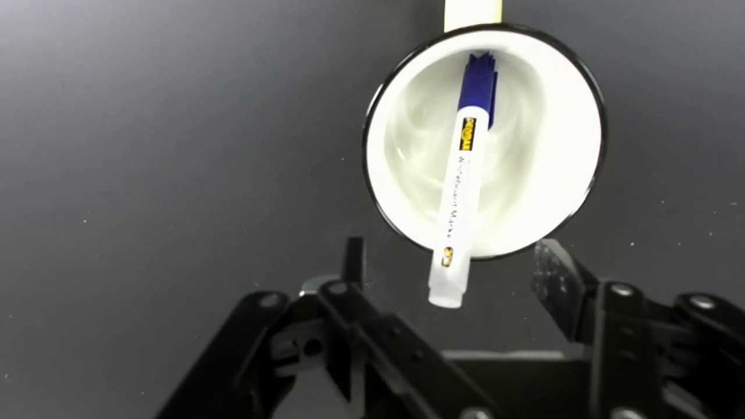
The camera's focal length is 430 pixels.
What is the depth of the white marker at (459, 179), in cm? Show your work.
Actual span ~ 1.5 cm
Edges: (445, 177), (479, 182)
Apparent span = sqrt((479 - 445)**2 + (182 - 177)**2) = 34 px
Depth = focal length * actual span / apparent span = 430 * 1.5 / 34 = 19.0 cm
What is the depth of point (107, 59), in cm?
25.0
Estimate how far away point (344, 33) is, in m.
0.239
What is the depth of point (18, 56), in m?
0.252
